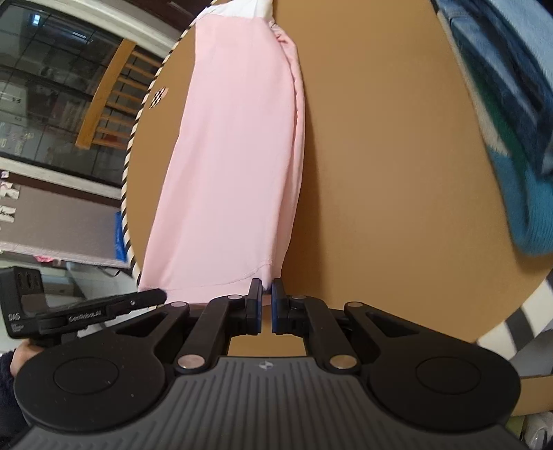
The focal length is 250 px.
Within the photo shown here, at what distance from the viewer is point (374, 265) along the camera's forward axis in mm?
197

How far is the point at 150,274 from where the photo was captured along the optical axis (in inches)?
10.77

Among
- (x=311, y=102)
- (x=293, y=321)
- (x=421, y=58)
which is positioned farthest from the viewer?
(x=311, y=102)

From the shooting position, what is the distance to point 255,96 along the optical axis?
290 mm

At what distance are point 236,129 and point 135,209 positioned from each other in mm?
302

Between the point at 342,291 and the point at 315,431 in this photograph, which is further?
the point at 342,291

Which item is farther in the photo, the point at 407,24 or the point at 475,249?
the point at 407,24

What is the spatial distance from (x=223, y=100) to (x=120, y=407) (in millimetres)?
363

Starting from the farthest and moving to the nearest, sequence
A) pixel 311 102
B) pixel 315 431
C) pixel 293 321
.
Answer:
1. pixel 311 102
2. pixel 293 321
3. pixel 315 431

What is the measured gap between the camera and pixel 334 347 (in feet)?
0.207

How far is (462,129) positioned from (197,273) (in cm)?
28.1

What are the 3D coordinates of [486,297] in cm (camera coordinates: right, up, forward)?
(16.1, -5.1, 13.6)

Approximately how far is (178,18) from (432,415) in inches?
103.64

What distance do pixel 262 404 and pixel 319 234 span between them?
198 millimetres

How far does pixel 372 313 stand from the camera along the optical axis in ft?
0.279

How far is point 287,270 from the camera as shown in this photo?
0.812 feet

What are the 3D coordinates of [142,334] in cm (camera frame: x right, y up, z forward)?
(-4.2, -3.5, 7.4)

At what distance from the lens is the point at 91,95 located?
1694 mm

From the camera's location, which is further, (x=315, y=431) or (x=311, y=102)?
(x=311, y=102)

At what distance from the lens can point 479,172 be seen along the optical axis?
0.498 ft

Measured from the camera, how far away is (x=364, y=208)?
0.211 metres

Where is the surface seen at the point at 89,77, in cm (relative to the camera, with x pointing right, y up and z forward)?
(-159.9, 134.5, 161.7)

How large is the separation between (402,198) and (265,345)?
17.5 centimetres
